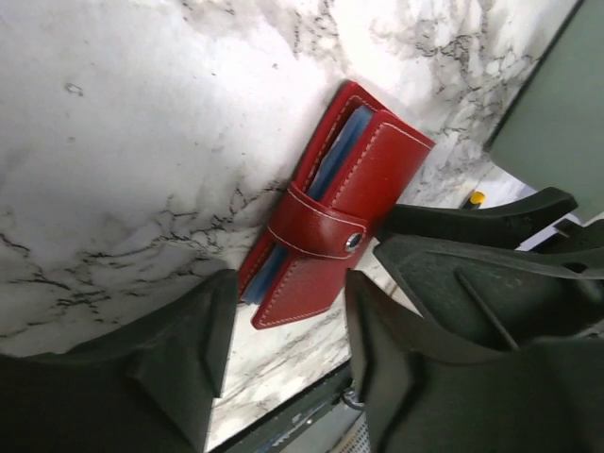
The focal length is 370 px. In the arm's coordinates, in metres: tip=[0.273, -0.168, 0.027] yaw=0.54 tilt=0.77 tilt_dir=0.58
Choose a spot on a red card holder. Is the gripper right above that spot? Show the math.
Red card holder: at (326, 235)
Going straight down, the gripper lands at: (284, 274)
Offset right in the picture ≈ 0.017 m
Offset up in the picture ≈ 0.015 m
Picture right, in the arm's axes = (cos(yaw), sin(yaw)) = (cos(0.54), sin(0.54)) = (0.858, 0.514)
Picture up, in the arm's axes = (-sin(yaw), cos(yaw)) = (-0.514, 0.858)
Move = offset right × picture right + offset up × picture up = 0.017 × (0.858, 0.514) + 0.015 × (-0.514, 0.858) = (0.007, 0.022) m
New position = tip + move = (0.273, -0.168) + (0.007, 0.022) = (0.280, -0.146) m
Distance to move = √(0.007² + 0.022²) = 0.023 m
Lined up (within 0.02 m)? 0.023 ≥ 0.02, so no
